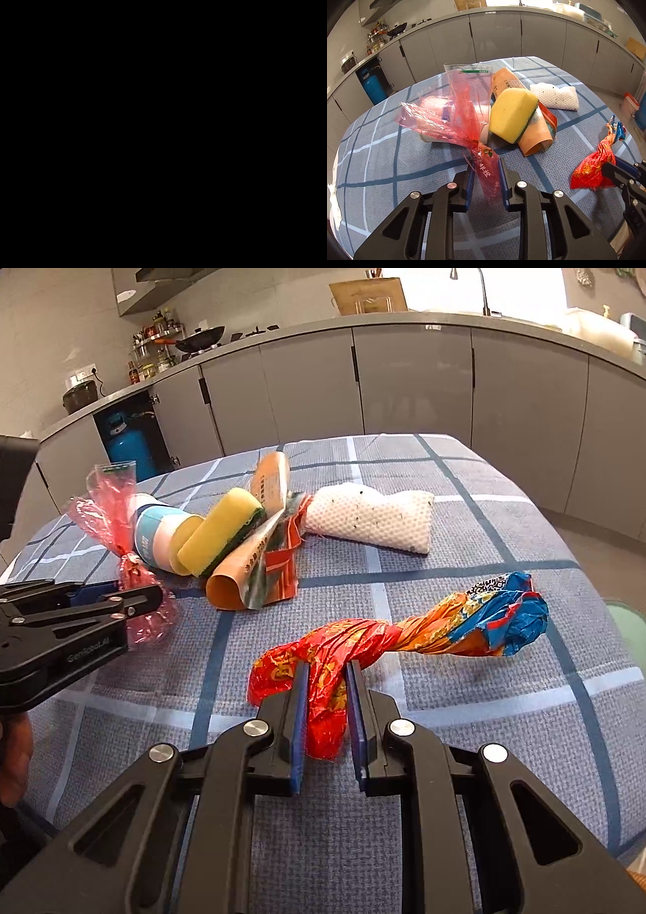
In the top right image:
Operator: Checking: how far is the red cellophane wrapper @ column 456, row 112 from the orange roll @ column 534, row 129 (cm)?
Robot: As the crow flies, the red cellophane wrapper @ column 456, row 112 to the orange roll @ column 534, row 129 is 9.2 cm.
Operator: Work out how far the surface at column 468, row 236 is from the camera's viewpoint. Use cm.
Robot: Looking through the camera, the surface at column 468, row 236 is about 9.6 cm away.
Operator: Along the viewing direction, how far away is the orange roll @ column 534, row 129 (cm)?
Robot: The orange roll @ column 534, row 129 sits 13.9 cm from the camera.
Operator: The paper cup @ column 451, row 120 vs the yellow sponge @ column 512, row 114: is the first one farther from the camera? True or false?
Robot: false
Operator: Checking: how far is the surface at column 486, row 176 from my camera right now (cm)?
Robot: Looking through the camera, the surface at column 486, row 176 is about 10.7 cm away.
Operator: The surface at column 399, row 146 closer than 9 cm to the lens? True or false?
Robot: false
